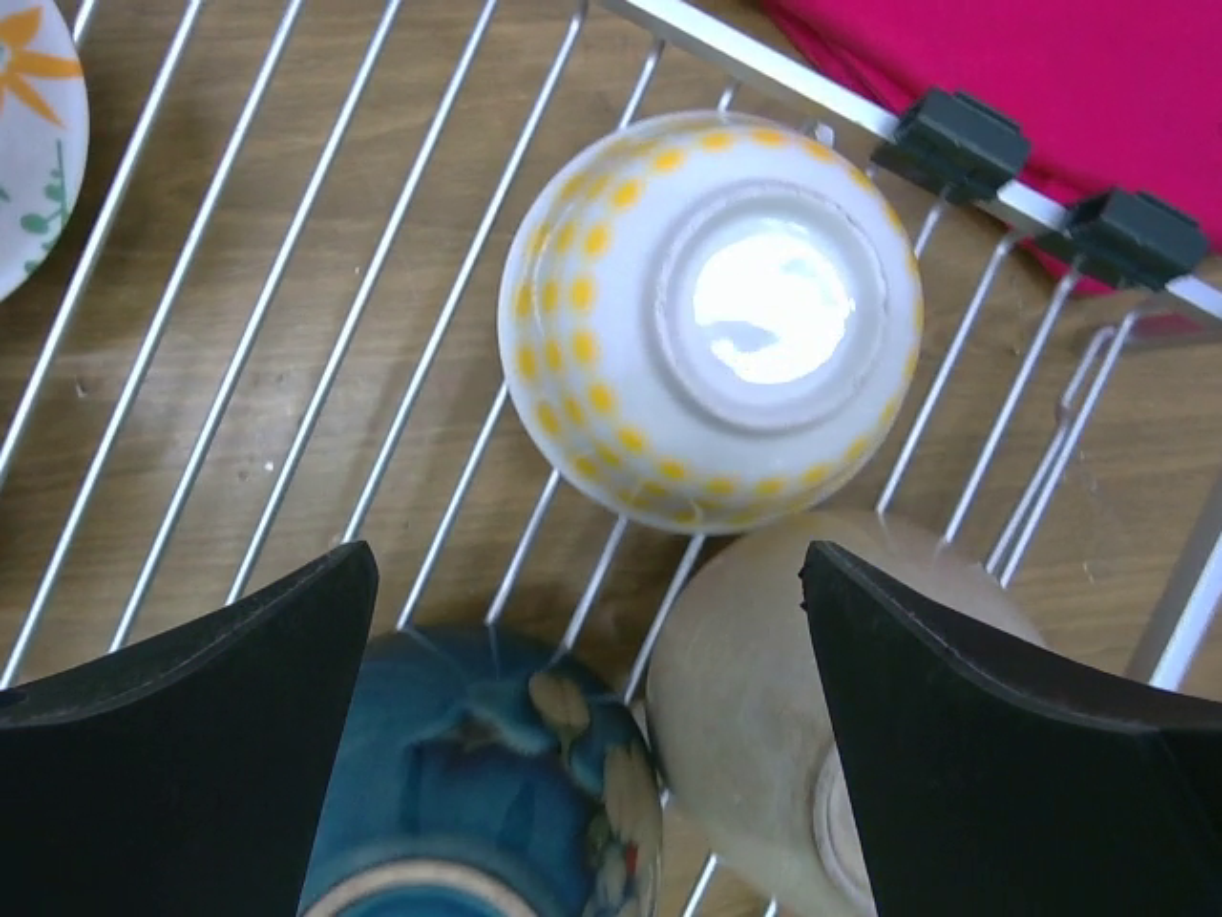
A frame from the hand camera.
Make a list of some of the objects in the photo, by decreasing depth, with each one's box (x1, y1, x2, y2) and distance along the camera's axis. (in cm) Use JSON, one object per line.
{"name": "red cloth", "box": [762, 0, 1222, 250], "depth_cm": 25.2}
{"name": "white floral plate", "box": [0, 0, 90, 300], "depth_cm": 18.6}
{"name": "beige bowl", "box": [647, 510, 1043, 917], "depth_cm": 18.1}
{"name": "metal dish rack", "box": [0, 0, 1222, 915], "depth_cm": 17.9}
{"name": "blue floral bowl", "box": [302, 625, 661, 917], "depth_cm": 16.7}
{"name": "white yellow patterned bowl", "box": [498, 113, 922, 533], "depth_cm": 16.4}

